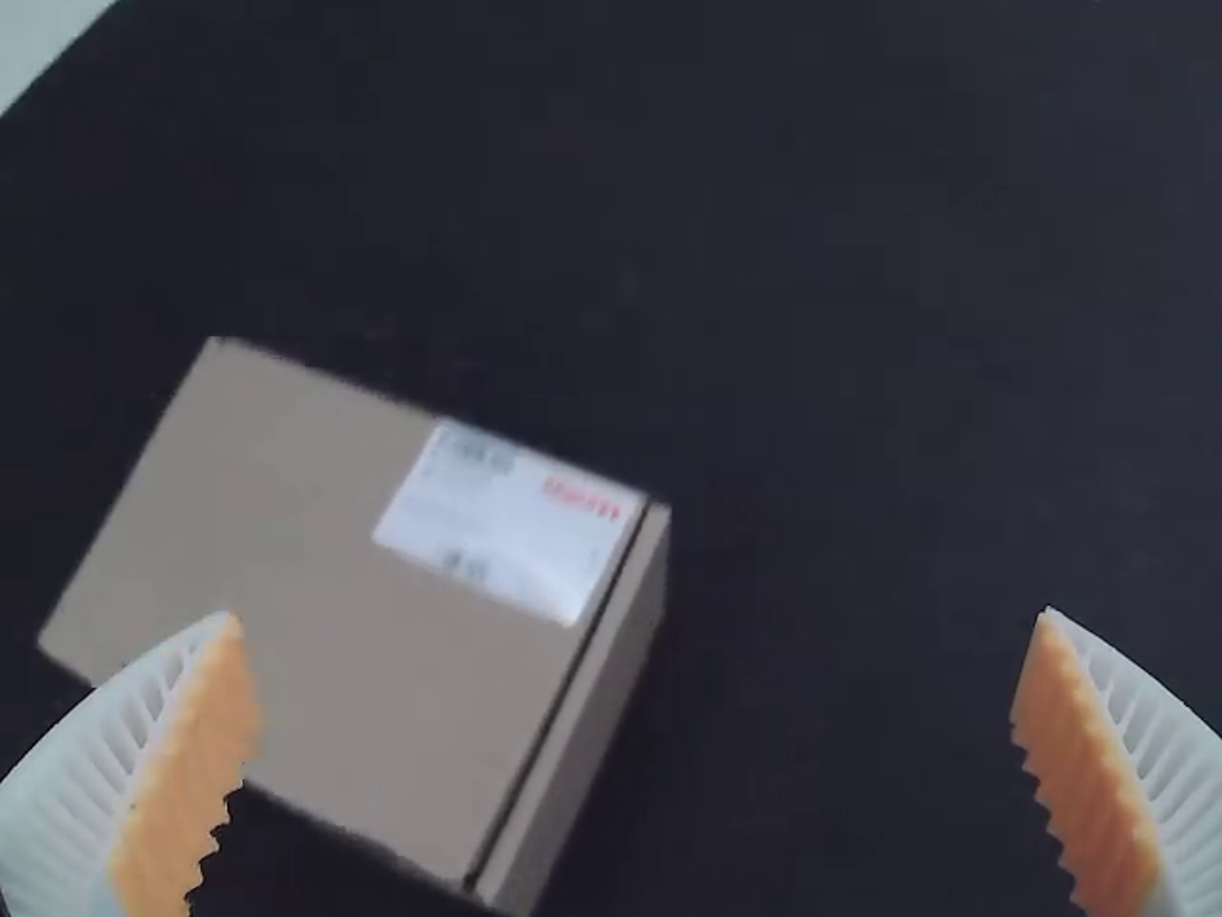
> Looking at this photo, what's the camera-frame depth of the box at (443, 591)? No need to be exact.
I'd say 31 cm.
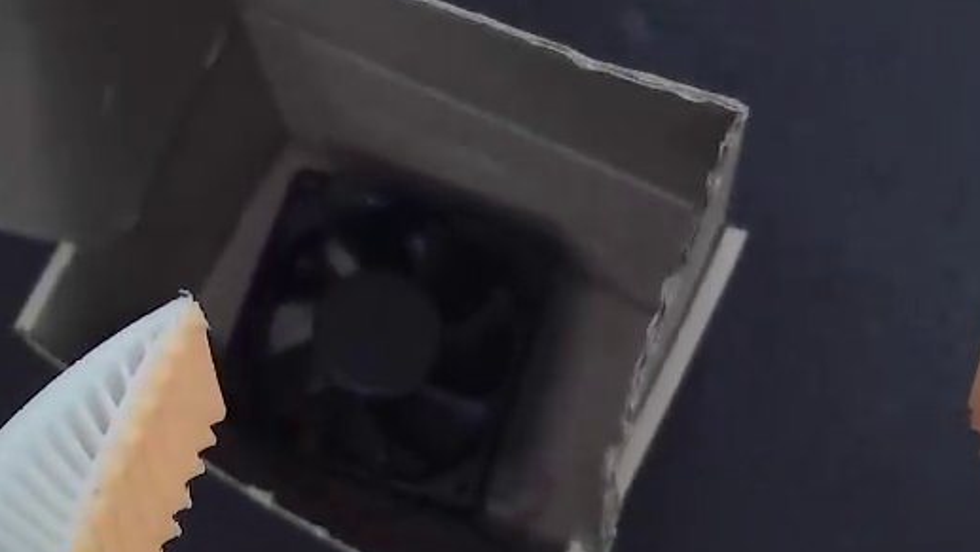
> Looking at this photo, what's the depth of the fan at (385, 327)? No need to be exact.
I'd say 33 cm.
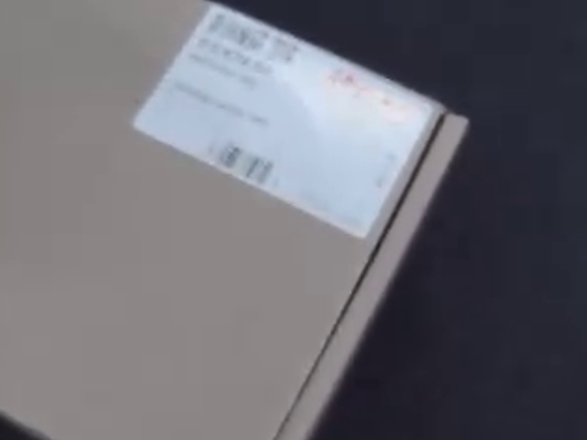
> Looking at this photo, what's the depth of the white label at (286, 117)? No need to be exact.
I'd say 27 cm.
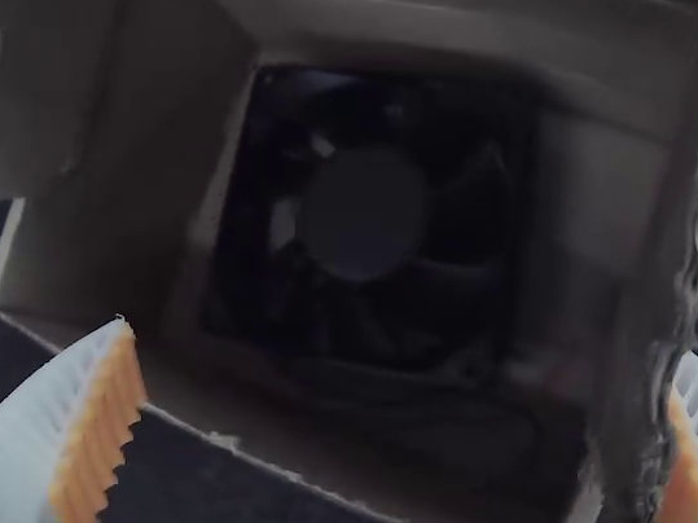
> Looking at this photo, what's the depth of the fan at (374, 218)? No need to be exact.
I'd say 22 cm.
